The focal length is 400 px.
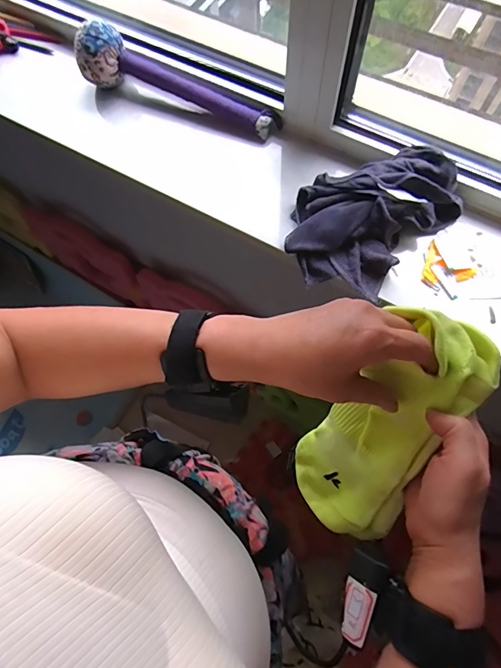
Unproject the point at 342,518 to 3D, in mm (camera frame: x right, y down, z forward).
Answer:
(83, 166, 358)

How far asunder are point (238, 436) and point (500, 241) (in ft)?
3.387

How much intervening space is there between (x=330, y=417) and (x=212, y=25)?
0.733 metres

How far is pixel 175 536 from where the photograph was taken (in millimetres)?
292

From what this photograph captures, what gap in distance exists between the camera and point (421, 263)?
513 millimetres

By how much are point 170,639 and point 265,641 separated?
0.150 m

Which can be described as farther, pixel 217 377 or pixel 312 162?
pixel 312 162

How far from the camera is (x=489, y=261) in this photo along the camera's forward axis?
0.507m

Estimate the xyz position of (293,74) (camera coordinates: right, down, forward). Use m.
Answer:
(0.055, -0.335, 0.516)

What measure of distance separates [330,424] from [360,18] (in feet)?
1.445

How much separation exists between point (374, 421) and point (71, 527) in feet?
0.844

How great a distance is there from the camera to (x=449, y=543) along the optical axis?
285 millimetres

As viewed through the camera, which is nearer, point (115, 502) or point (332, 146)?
point (115, 502)

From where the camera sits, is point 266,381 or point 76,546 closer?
point 76,546

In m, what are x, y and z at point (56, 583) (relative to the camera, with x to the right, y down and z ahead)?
(-0.086, 0.111, 0.178)

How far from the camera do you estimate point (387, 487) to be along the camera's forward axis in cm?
34.4

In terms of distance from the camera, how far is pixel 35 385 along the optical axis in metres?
0.315

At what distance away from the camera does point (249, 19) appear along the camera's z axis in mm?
1341

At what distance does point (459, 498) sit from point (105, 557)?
0.769 ft

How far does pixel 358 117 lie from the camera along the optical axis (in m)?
0.568

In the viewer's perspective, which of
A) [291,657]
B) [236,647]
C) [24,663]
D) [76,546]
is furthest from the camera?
[291,657]

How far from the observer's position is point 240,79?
609 mm

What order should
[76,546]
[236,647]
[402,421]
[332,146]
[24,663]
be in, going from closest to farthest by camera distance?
[24,663] < [76,546] < [236,647] < [402,421] < [332,146]
